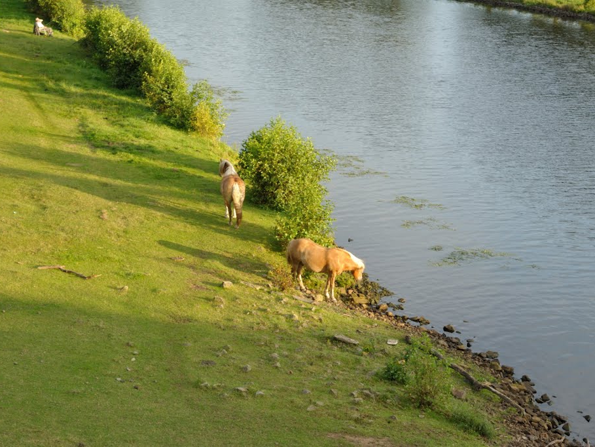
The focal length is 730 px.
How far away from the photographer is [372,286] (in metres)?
24.4

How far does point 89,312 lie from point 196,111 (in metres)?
19.3

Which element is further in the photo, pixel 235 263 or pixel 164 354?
pixel 235 263

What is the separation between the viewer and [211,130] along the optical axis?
35021mm

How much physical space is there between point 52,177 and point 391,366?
1510cm

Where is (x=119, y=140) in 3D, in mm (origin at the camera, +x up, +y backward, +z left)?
(3547, -31392, 7626)

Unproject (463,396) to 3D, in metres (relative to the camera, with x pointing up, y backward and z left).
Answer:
(-3.97, -16.77, -3.81)

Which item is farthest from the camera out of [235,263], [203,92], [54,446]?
[203,92]

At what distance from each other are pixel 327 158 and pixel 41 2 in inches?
1394

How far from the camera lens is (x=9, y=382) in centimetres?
1324

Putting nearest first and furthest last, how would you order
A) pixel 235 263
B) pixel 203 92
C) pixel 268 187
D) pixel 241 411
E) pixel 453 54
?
pixel 241 411, pixel 235 263, pixel 268 187, pixel 203 92, pixel 453 54

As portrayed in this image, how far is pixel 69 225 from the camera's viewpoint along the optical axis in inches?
857

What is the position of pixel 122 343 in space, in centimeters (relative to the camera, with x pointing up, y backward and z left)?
(-254, -1561, 372)

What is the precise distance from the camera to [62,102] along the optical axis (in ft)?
118

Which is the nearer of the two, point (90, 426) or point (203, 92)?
point (90, 426)

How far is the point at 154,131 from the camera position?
3346 cm

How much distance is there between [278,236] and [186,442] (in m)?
11.8

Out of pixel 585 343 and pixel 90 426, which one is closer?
pixel 90 426

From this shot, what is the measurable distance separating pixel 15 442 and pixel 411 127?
1406 inches

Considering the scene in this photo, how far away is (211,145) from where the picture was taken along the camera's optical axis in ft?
110

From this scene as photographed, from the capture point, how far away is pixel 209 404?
45.1 ft

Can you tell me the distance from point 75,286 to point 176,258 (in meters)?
3.60

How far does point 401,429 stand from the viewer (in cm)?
1410
